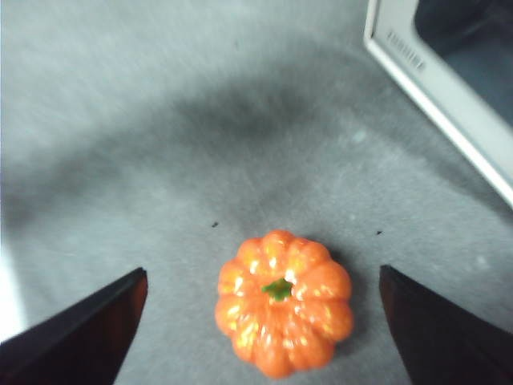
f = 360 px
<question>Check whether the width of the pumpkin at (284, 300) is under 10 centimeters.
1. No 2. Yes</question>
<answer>2. Yes</answer>
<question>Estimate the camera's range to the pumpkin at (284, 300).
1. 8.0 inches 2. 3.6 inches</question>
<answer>1. 8.0 inches</answer>
